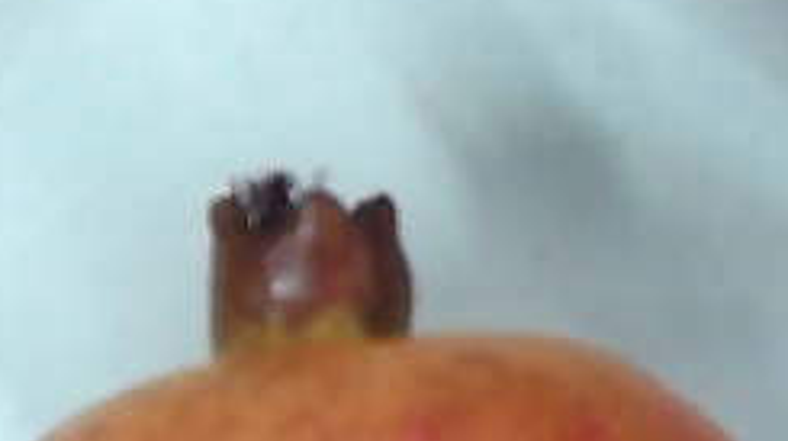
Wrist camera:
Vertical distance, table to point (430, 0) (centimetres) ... 0
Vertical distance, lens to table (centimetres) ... 17
